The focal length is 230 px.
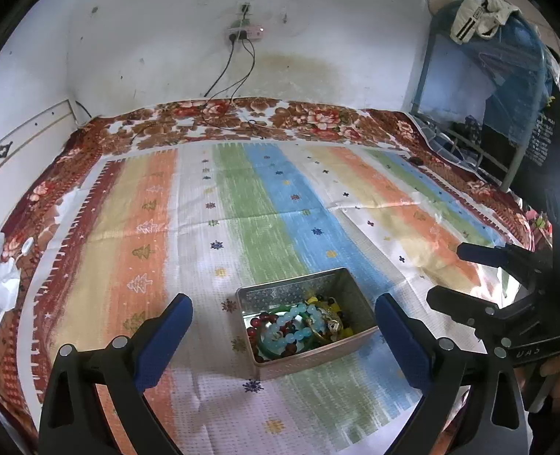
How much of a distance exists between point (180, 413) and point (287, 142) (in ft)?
2.738

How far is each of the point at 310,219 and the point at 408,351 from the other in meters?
0.395

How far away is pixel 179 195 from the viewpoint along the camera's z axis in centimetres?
46.9

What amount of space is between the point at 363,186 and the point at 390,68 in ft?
3.609

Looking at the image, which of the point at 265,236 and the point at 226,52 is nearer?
the point at 265,236

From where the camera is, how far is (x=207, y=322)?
0.859 feet

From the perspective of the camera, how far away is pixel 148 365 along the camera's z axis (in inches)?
2.46

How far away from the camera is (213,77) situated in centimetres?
92.2

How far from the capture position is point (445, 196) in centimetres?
68.0

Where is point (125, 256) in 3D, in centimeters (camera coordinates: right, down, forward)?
(-26.4, 4.8, 31.8)

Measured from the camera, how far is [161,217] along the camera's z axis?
1.332 ft

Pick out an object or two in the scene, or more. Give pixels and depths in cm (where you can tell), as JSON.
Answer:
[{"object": "stained white wall", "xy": [150, 46]}, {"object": "striped cloth", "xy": [279, 211], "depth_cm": 46.9}, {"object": "pale jacket", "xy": [477, 13]}]

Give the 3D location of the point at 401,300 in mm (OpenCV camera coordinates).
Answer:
(191, 114, 304)

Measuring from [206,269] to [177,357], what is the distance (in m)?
0.147

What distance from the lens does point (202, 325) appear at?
257 millimetres

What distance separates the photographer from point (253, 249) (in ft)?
1.248

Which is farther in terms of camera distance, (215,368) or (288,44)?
(288,44)

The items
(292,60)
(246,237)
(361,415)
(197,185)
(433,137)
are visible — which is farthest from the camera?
(433,137)
